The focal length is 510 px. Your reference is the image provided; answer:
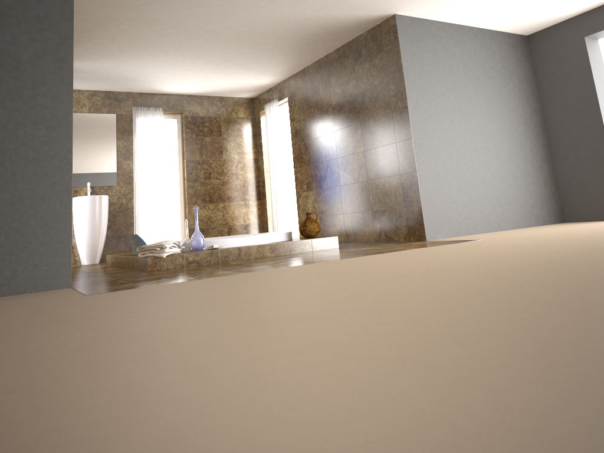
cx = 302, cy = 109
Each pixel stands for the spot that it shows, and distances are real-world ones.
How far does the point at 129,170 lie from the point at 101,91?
1.26 m

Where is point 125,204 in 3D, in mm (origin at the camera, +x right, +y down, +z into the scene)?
(-2595, 1397, 7488)

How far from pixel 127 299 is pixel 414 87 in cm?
393

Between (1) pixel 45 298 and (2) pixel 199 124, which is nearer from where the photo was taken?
(1) pixel 45 298

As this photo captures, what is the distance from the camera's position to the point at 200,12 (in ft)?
17.2

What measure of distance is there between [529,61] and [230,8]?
13.5 feet

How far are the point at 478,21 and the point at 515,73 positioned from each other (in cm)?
95

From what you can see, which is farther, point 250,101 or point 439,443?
point 250,101

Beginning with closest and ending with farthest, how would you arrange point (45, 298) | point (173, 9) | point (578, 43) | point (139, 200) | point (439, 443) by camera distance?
point (439, 443) < point (45, 298) < point (173, 9) < point (578, 43) < point (139, 200)

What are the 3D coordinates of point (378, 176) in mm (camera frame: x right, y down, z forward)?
(895, 783, 5925)

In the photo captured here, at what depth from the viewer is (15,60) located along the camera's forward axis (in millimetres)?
3703

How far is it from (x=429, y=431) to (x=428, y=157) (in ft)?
16.2

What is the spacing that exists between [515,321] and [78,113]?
284 inches

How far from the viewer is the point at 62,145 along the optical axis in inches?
147

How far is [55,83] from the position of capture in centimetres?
380

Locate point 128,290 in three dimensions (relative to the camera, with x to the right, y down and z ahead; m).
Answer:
(-1.03, 1.07, 3.02)

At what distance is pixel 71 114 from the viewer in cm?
380

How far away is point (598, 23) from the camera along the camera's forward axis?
20.1 feet

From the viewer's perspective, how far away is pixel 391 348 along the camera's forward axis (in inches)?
46.4

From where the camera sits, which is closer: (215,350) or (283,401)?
(283,401)

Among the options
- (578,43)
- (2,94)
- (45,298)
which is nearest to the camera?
(45,298)

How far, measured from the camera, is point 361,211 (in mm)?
6183

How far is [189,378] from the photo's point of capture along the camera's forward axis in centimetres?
109
